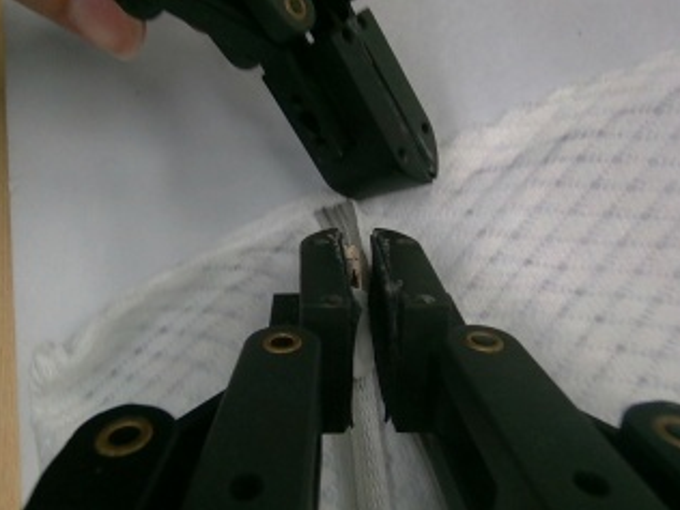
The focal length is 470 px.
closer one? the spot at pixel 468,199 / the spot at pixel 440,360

the spot at pixel 440,360

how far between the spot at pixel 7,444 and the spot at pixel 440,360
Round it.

14 centimeters

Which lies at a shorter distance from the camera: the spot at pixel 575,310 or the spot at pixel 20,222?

the spot at pixel 575,310

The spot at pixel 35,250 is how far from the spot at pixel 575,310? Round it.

16 centimeters

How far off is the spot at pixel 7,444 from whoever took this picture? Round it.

14 centimeters

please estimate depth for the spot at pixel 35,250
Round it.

15 centimeters

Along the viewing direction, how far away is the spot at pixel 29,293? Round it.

15 centimeters

